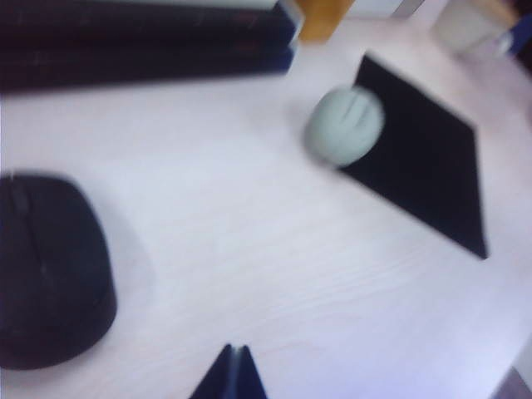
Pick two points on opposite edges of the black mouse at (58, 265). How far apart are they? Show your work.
Actual span ~ 9.4 cm
Edges: (58, 177), (58, 362)
Apparent span = 362 - 177 = 185 px
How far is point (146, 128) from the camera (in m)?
0.268
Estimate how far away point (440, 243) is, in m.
0.349
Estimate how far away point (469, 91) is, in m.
0.564
